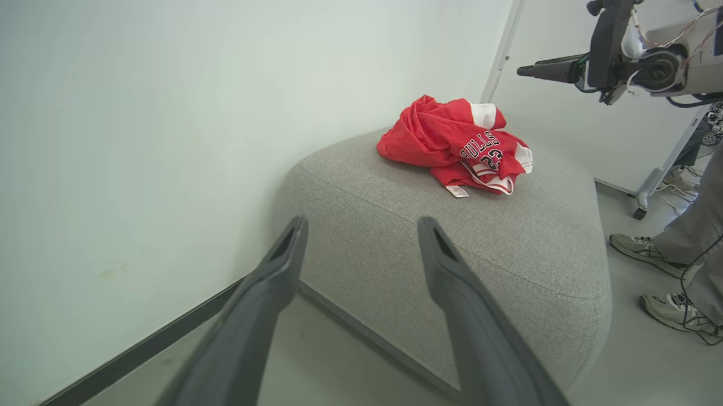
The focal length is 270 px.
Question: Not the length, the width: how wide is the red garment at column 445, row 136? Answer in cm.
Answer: Roughly 13.8 cm.

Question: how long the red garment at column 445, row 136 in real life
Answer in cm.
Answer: Roughly 22.8 cm.

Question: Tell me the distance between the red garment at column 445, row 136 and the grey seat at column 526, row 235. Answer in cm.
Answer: Roughly 18.5 cm.

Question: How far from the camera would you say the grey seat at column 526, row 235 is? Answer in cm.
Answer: Roughly 38.1 cm.

